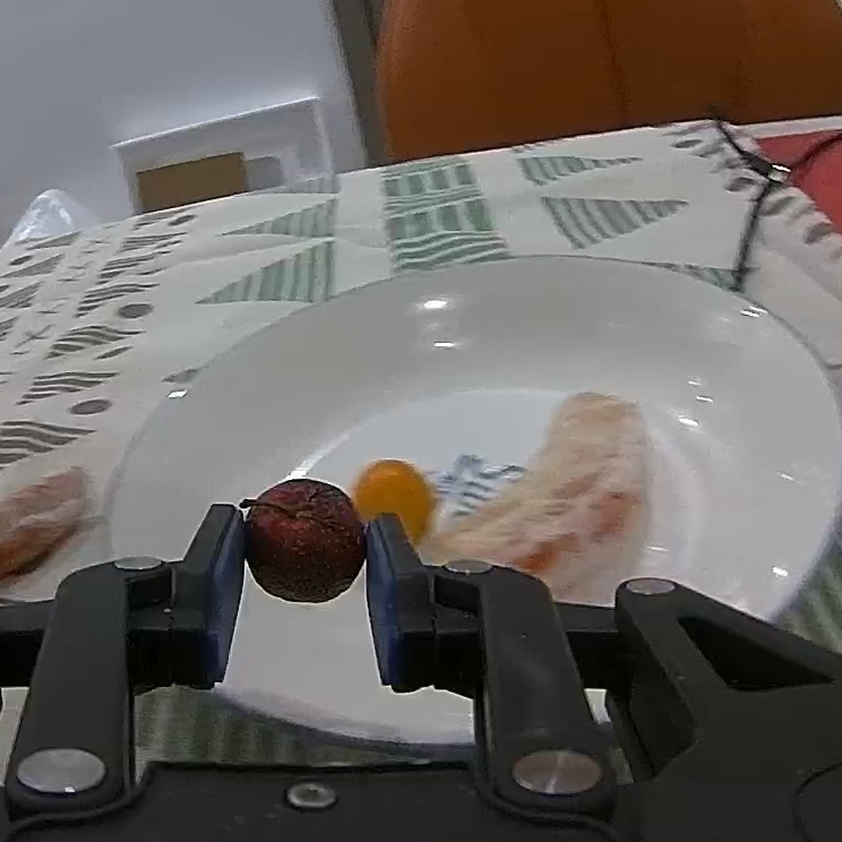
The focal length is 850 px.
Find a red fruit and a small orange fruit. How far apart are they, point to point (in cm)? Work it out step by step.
Red fruit: at (302, 531), depth ~ 12.9 cm
Small orange fruit: at (391, 486), depth ~ 23.5 cm
Offset in the image plane ~ 2.7 cm
Depth offset = 23.5 - 12.9 = 10.6 cm
Total distance = sqrt(offset in the image plane**2 + depth offset**2) = sqrt(2.7**2 + 10.6**2) = 10.9 cm
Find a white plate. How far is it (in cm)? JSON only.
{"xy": [447, 372], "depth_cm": 30.1}
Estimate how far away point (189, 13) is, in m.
1.69
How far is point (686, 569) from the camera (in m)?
0.20
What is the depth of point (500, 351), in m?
0.30
